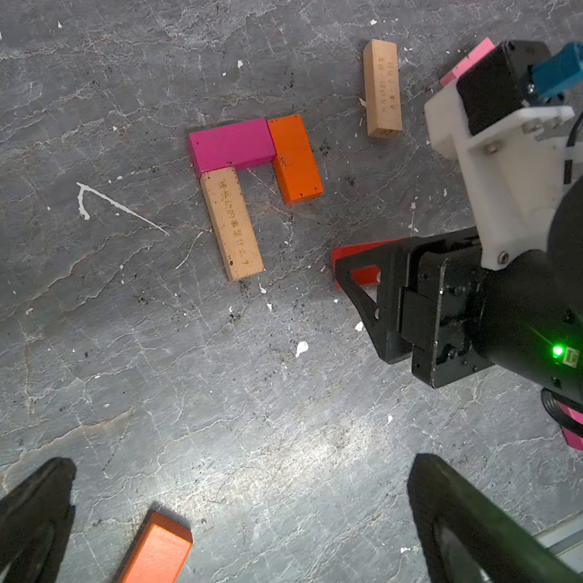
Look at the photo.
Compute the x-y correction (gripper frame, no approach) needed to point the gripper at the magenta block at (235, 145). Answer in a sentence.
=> To line the gripper up with the magenta block at (235, 145) in its own frame, it should move 0.2 inches left and 2.2 inches up.
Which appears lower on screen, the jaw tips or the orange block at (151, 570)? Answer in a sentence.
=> In the camera image, the orange block at (151, 570) appears lower than the jaw tips.
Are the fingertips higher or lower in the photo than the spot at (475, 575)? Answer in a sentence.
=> In the photo, the fingertips appear higher than the spot at (475, 575).
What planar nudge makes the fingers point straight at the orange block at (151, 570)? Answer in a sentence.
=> In the plane at right angles to the fingers, the tool must move to align with the orange block at (151, 570) by 2.2 inches left and 6.1 inches down.
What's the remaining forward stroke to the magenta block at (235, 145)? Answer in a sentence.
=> Moving straight along its axis, the tool tip reaches the level of the magenta block at (235, 145) after 8.3 inches.
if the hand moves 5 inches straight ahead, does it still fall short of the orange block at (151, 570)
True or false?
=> false
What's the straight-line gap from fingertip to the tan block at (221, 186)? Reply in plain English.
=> Distance from the fingertips to the tan block at (221, 186): 7.7 inches.
